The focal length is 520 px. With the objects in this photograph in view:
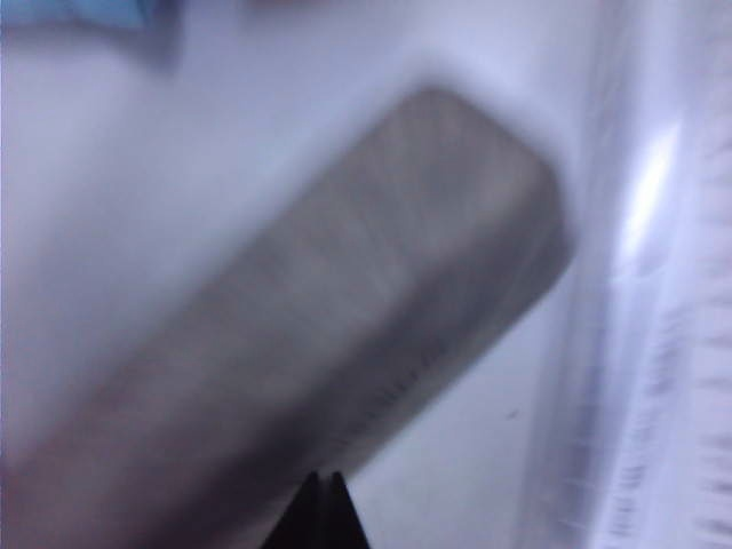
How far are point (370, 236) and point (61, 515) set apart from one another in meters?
0.13

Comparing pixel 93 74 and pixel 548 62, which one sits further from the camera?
pixel 93 74

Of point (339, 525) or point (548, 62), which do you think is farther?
point (548, 62)

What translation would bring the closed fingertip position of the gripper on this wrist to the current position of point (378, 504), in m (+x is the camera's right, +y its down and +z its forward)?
(0.010, 0.026, 0.047)

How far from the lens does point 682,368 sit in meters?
0.12

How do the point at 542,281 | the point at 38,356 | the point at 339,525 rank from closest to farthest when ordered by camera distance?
the point at 339,525
the point at 542,281
the point at 38,356

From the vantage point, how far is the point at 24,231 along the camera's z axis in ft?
0.56

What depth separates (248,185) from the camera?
0.16 meters

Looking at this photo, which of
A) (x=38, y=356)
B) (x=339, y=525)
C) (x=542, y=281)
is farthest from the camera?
(x=38, y=356)

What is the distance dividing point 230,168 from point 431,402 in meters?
0.09

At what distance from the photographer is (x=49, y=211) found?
0.17m

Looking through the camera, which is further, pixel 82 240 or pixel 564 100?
pixel 82 240

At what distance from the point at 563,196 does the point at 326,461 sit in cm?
9.7

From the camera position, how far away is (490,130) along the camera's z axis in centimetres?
14.4

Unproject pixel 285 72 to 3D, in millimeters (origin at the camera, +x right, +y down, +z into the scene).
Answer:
(-26, -61, 158)

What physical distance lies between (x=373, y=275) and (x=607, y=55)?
8.7 cm

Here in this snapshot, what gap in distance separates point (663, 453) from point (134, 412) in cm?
14.4

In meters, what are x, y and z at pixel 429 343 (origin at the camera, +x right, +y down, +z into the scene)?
(0.015, 0.019, 0.142)

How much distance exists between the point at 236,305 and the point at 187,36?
0.09 meters

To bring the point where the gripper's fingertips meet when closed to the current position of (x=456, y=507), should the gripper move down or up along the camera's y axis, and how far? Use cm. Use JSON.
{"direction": "down", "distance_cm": 2.5}

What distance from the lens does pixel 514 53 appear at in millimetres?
146

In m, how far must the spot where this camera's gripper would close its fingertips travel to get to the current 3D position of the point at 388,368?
0.05

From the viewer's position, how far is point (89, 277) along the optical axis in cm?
16.4

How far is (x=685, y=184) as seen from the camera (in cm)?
13.0

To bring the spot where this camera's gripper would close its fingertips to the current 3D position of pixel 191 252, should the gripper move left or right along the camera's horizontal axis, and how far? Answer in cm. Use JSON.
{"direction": "left", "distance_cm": 4.6}

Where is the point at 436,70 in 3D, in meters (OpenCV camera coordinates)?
(0.018, -0.058, 0.149)

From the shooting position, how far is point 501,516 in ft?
0.45
